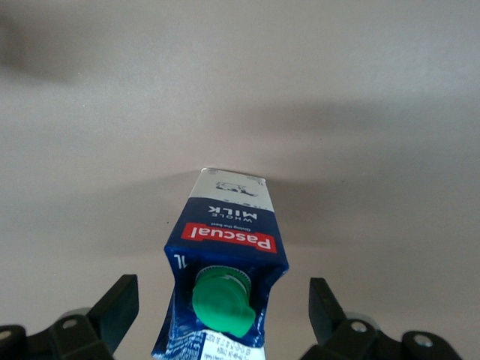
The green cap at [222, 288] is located 1.9 centimeters from the end effector's fingertips.
